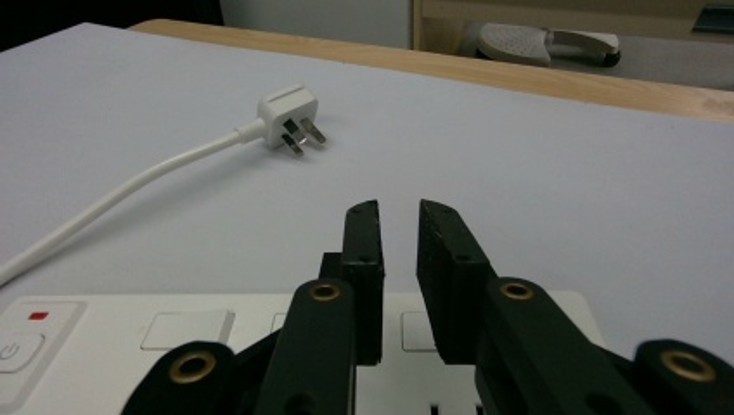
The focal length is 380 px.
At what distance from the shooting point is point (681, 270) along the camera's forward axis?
0.159 m

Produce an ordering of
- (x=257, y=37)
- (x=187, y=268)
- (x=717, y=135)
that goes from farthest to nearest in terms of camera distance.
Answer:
1. (x=257, y=37)
2. (x=717, y=135)
3. (x=187, y=268)

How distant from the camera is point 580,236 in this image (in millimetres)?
177

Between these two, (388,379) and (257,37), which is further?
(257,37)

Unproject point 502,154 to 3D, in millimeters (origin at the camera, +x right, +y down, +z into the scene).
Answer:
(82, -32, 227)

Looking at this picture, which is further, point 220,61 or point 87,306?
point 220,61

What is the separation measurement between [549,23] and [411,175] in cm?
119.0

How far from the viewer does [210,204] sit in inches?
8.32

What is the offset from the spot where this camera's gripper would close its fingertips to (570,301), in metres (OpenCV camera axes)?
(0.060, 0.025, 0.014)

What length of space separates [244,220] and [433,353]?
12.6 centimetres

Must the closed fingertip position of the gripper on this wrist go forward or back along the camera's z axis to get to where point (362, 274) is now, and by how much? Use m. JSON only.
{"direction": "back", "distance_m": 0.042}

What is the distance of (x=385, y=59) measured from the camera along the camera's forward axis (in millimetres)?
381

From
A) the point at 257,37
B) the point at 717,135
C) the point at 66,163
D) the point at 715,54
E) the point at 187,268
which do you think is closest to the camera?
the point at 187,268

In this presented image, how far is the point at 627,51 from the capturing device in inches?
67.02

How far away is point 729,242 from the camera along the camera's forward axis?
168 millimetres

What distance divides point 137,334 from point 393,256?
0.342ft

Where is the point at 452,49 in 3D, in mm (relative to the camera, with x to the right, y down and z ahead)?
(385, -705, 1674)

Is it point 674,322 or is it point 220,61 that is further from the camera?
point 220,61

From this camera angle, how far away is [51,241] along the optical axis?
18.4 cm

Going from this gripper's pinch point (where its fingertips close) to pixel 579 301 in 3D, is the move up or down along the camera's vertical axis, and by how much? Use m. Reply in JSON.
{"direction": "down", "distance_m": 0.025}

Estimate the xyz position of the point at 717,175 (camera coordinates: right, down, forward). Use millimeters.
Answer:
(189, -17, 201)

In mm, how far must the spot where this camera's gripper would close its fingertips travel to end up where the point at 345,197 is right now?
98

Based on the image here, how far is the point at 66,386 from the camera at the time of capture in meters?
0.115

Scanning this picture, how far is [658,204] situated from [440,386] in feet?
0.518

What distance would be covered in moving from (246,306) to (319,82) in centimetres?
23.1

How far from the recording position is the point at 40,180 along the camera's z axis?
0.241m

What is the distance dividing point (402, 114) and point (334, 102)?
55mm
